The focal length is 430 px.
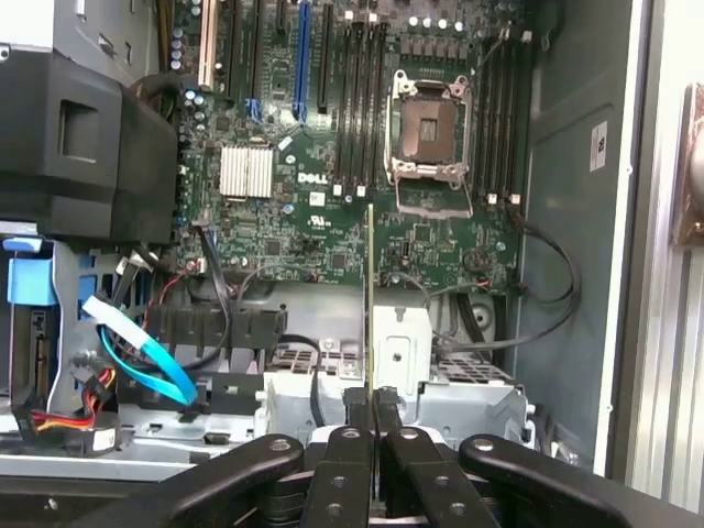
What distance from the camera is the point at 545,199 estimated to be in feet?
1.180

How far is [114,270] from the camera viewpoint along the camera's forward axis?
323mm

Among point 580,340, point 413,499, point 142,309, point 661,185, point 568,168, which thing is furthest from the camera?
point 661,185

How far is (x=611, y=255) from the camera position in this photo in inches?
10.55

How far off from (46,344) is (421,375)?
246 millimetres

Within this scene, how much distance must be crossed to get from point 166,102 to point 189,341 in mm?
191

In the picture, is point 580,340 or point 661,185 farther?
point 661,185

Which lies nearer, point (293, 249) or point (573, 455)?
point (573, 455)

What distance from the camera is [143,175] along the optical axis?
30.5 cm

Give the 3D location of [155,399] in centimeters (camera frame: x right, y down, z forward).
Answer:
(-13.9, 9.3, 30.5)

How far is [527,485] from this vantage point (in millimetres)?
90

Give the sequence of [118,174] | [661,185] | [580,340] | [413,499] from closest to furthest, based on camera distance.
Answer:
[413,499] < [118,174] < [580,340] < [661,185]

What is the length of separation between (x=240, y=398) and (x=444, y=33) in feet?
1.170

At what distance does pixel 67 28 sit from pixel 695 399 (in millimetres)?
613

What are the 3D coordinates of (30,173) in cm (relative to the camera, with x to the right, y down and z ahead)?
(-17.7, -5.3, 23.7)

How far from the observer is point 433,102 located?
1.277 feet

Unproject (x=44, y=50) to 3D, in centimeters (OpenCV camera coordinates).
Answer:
(-17.0, -12.2, 23.7)

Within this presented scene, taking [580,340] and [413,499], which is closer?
[413,499]

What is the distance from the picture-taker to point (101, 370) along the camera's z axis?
0.786 feet

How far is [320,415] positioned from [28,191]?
230 mm

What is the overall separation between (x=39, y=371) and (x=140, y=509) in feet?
0.776

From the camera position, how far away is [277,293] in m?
0.405

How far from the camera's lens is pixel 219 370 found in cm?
31.4
